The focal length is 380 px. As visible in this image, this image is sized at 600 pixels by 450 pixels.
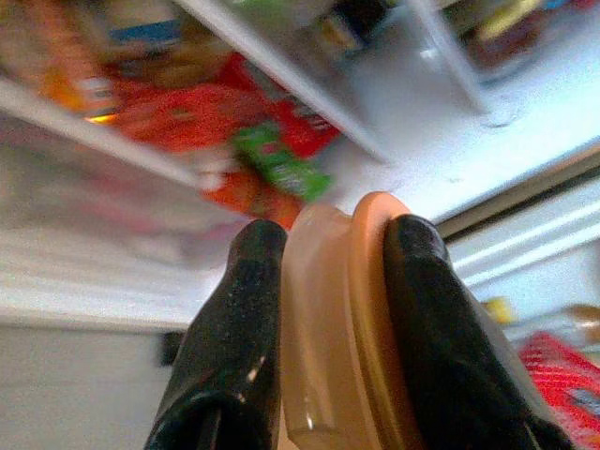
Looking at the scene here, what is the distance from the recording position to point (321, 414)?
62 mm

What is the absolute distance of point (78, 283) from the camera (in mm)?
623

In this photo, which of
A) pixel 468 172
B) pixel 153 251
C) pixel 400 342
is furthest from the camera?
pixel 153 251

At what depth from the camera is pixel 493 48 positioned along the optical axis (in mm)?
465

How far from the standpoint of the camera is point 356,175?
64.6 centimetres

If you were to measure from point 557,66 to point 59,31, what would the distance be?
586mm

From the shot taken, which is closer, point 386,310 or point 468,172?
point 386,310

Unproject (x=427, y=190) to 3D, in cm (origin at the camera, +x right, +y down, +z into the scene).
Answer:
(18.7, -5.2, 57.8)

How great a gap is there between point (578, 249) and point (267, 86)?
0.44m

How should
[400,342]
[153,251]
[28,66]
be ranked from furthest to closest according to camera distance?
[153,251] > [28,66] > [400,342]

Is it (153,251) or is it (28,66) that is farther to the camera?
(153,251)

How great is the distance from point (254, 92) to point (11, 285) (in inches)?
17.48

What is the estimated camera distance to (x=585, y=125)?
47.1 centimetres

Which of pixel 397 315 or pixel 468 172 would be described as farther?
pixel 468 172

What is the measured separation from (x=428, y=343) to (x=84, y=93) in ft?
1.54

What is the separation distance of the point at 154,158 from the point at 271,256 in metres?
0.47

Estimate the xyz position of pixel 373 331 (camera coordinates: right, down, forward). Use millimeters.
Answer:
(12, 18, 66)

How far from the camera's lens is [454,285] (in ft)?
0.22

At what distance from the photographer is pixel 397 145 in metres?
0.61

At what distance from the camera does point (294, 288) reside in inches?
2.98

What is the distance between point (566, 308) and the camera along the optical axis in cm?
45.5

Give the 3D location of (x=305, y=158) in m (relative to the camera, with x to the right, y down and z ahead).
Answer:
(0.001, -0.099, 0.576)

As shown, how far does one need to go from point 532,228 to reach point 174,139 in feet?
1.55
